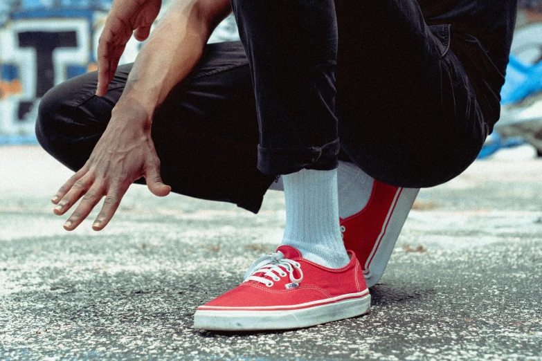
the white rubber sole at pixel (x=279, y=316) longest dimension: 27 cm
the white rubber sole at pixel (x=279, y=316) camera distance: 140 cm
